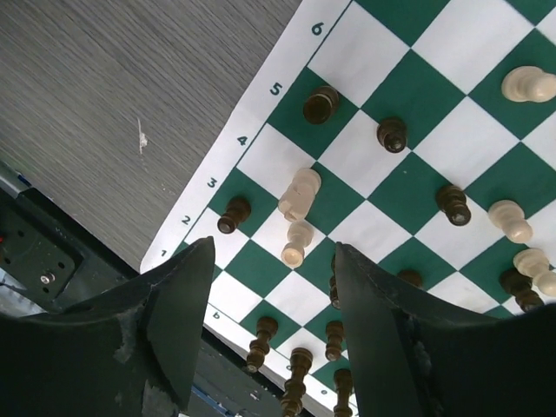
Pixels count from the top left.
Figure out whether the board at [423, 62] lies left or right of the hand.
a. left
b. right
-> b
With 10 centimetres more along my pointing direction, would I still be short of the board?
a. No
b. Yes
-> a
